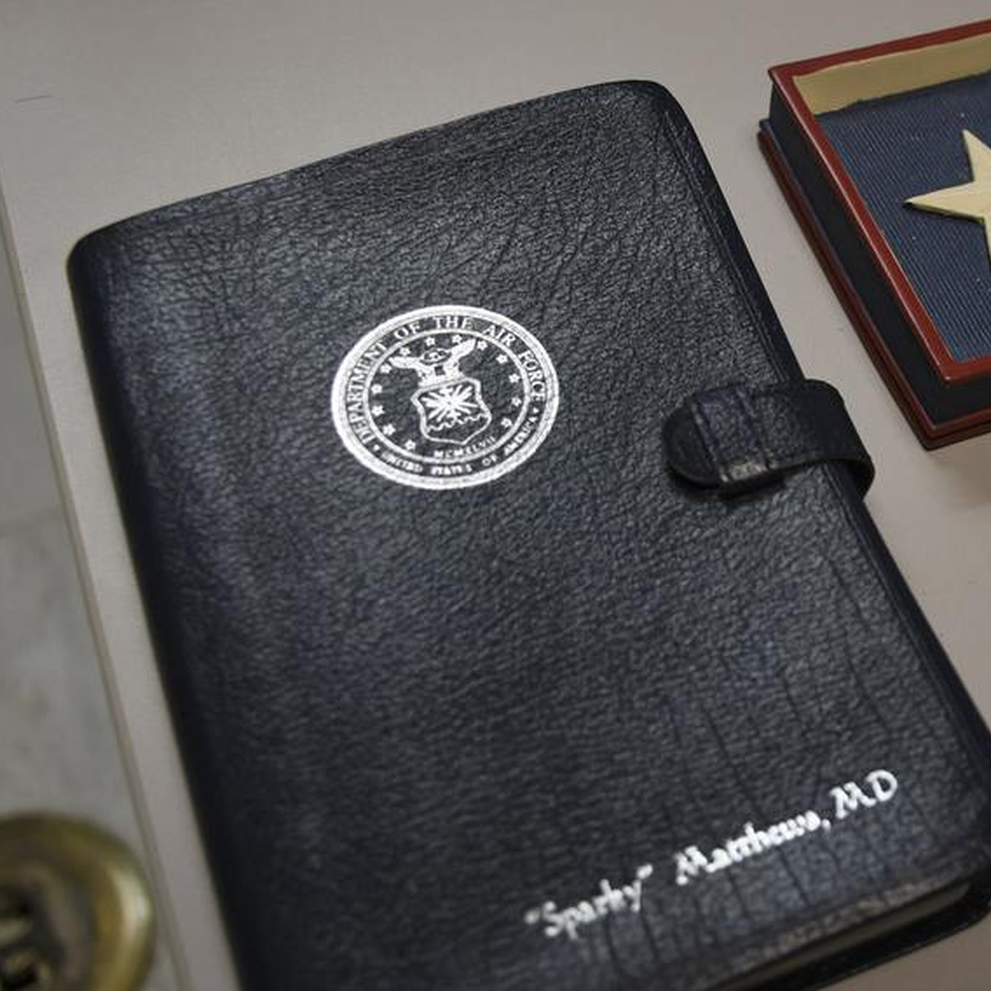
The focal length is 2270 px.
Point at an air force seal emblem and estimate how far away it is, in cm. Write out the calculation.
Position in the image: (445, 396)
Opposite edges: (332, 409), (557, 386)
Apparent size = sqrt((557 - 332)^2 + (409 - 386)^2) = 226 px
Real size: about 4.9 cm
Depth = focal length * real size / apparent size = 2270 * 4.9 / 226 = 49.2 cm
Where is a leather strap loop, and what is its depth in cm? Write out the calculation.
Position in the image: (761, 435)
Opposite edges: (663, 440), (855, 431)
Apparent size = sqrt((855 - 663)^2 + (440 - 431)^2) = 192 px
Real size: about 4.2 cm
Depth = focal length * real size / apparent size = 2270 * 4.2 / 192 = 49.7 cm
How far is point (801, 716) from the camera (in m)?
0.47
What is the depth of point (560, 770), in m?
0.46
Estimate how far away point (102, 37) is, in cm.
57.9
